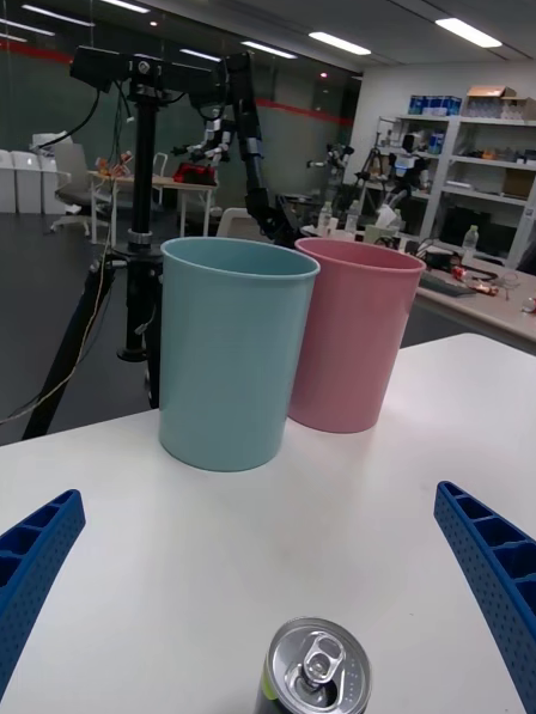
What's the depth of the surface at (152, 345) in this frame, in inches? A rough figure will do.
About 37 inches.
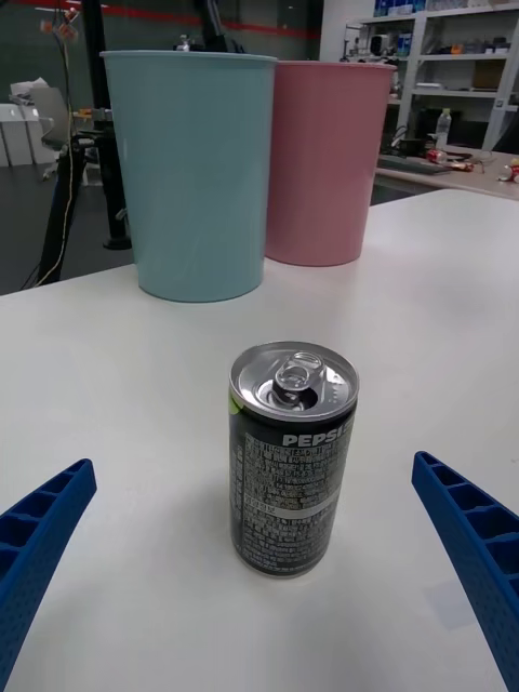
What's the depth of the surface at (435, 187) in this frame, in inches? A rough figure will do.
About 62 inches.
